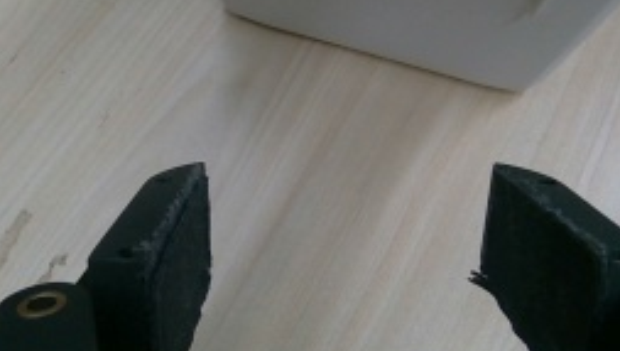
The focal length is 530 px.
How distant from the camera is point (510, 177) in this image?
0.315ft

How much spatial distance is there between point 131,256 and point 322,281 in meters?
0.16

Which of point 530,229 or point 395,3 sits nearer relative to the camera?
point 530,229

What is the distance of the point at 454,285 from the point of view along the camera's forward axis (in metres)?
0.22

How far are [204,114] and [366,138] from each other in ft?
0.25

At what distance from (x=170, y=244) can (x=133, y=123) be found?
183mm

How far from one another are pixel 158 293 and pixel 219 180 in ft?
0.55

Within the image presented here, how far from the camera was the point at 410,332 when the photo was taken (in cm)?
21.9

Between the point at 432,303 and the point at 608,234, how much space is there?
153 millimetres

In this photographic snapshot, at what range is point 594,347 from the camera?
74 millimetres

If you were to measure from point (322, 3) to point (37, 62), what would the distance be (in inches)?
5.63

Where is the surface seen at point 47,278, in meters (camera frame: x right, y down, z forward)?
(-0.112, 0.044, 0.225)

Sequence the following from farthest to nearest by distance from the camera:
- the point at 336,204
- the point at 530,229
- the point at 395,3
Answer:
the point at 336,204 → the point at 395,3 → the point at 530,229

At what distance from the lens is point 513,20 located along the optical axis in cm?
19.2

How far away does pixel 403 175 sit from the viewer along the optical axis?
0.24 metres

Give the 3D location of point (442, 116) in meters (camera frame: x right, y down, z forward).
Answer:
(0.061, -0.027, 0.246)

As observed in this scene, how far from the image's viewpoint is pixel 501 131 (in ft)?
0.80

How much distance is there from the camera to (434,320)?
0.22 m

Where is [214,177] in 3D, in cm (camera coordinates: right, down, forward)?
(-4.3, 0.1, 23.8)

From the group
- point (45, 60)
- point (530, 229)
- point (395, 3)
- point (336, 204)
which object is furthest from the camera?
point (45, 60)

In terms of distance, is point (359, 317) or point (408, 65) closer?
point (359, 317)

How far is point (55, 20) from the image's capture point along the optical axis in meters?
0.26

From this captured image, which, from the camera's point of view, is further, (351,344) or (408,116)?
(408,116)
